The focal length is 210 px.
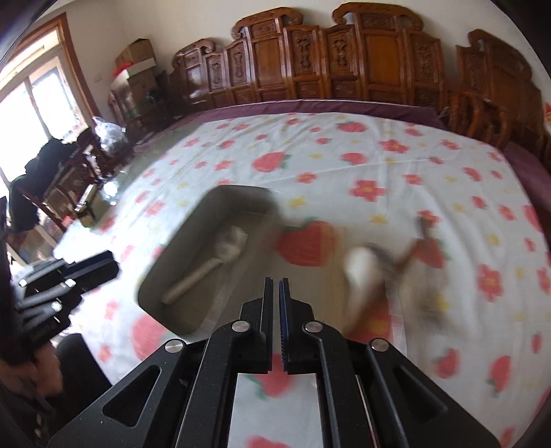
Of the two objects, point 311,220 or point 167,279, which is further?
point 311,220

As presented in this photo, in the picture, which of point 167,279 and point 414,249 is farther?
point 167,279

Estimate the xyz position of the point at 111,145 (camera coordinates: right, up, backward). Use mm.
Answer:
(-1407, 749, -1317)

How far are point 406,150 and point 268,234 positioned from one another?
0.36 metres

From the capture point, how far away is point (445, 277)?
0.19 meters

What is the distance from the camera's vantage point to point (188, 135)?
2.356 ft

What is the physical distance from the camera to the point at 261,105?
1.14m

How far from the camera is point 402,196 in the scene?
0.29 metres

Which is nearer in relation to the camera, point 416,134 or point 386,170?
point 386,170

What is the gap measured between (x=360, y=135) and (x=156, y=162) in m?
0.64

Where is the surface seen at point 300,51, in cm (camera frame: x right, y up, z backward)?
(15.3, 107.3, -91.0)

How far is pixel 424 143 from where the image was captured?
37.9 cm

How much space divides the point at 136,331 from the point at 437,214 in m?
0.47

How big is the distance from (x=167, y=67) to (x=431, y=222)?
2226 mm

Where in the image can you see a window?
(34, 103)

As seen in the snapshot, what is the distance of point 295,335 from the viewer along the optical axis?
0.257 ft

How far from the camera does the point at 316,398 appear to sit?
15.2 cm

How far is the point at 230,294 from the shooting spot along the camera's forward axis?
0.20 metres
